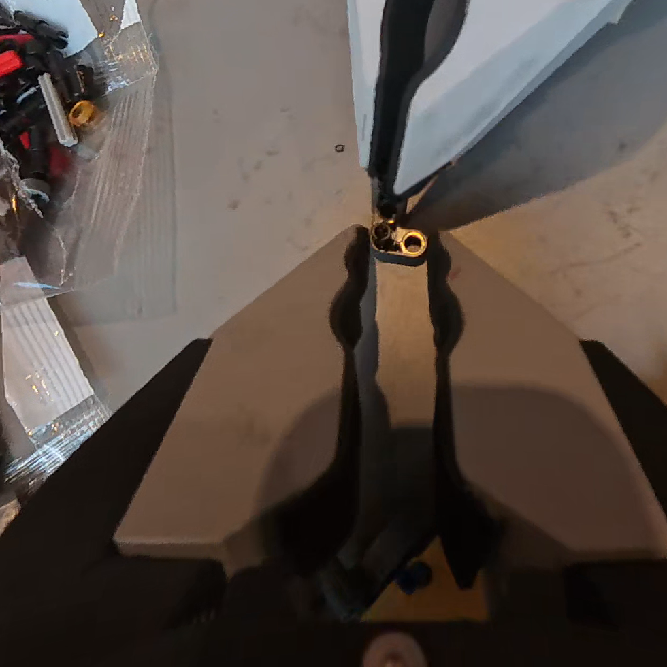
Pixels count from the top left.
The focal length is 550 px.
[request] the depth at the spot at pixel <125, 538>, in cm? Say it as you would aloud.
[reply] seven centimetres
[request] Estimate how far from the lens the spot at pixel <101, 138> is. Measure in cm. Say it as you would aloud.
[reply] seventeen centimetres
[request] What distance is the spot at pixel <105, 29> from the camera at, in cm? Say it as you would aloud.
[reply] sixteen centimetres
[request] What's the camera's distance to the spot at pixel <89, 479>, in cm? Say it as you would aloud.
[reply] eight centimetres
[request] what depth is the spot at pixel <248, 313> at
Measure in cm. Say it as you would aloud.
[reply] ten centimetres
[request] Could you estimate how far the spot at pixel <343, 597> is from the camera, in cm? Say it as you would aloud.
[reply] fourteen centimetres
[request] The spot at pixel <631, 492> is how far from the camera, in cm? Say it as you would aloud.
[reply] seven centimetres
